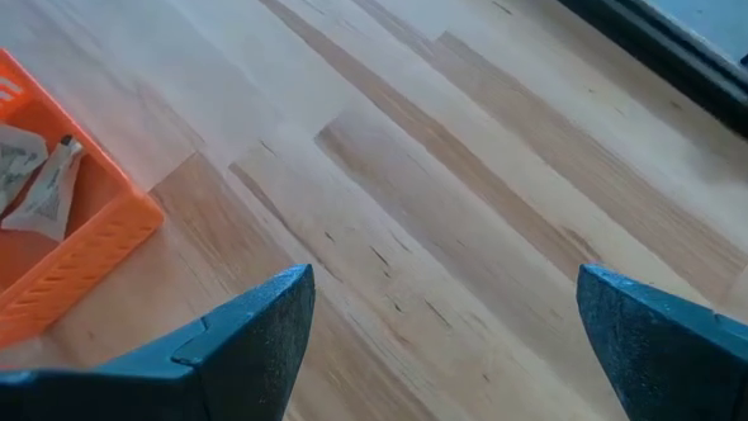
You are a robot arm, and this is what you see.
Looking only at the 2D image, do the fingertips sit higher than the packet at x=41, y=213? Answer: Nope.
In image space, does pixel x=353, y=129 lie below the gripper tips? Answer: Nope.
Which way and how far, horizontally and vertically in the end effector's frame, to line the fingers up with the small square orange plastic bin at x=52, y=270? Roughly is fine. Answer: You'd move 0.17 m to the left and 0.03 m down.
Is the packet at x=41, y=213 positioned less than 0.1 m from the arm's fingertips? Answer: nope
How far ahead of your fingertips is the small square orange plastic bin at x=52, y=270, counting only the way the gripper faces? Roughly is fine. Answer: It's 0.06 m.
